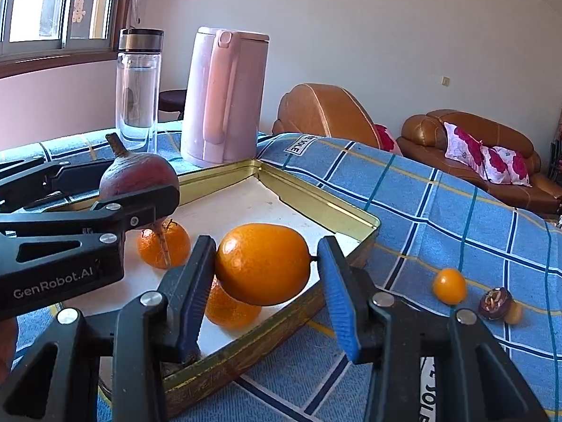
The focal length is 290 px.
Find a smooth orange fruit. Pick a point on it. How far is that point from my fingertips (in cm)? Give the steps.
Where the fingertips would meet: pixel (266, 248), depth ≈ 12.9 cm
Smooth orange fruit: pixel (262, 266), depth ≈ 10.3 cm
Forward = object depth − fingertip depth = 10.3 − 12.9 = -2.6 cm
Right of the fingertips ≈ -0.2 cm
Down from the fingertips ≈ 0.0 cm
Distance = √(forward² + right² + down²) = √((-2.6)² + (-0.2)² + 0.0²) = 2.6 cm
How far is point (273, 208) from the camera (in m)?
0.364
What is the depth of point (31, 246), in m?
0.079
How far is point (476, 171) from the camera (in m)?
1.918
